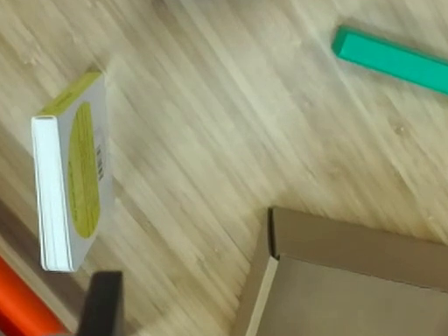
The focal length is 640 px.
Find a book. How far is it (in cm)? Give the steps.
Pixel: (71, 123)
Endpoints: (67, 89), (80, 265)
Span in the image = sqrt((80 - 67)^2 + (265 - 89)^2) = 176 px
Physical span: about 9.7 cm
Distance = focal length * physical span / span in the image = 640 * 9.7 / 176 = 35.3 cm
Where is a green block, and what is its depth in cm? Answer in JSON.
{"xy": [362, 49], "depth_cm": 34.9}
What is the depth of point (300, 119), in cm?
40.0
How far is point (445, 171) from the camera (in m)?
0.406
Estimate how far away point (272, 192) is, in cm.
42.2
